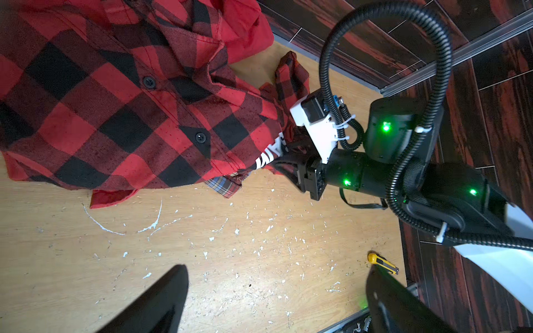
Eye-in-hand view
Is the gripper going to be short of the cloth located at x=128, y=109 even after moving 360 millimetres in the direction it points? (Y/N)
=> N
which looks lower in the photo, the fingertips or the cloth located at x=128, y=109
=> the fingertips
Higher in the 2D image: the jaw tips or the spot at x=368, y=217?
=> the spot at x=368, y=217
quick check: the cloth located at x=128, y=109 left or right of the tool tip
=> left
